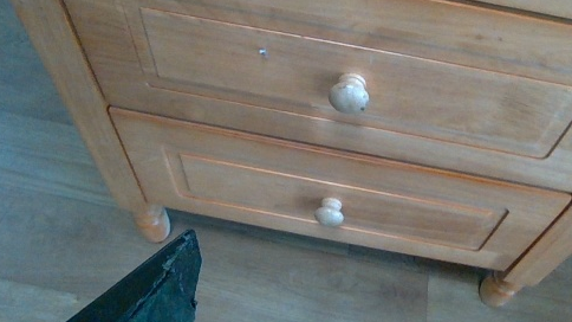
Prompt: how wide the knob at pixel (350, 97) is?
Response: 0.023 m

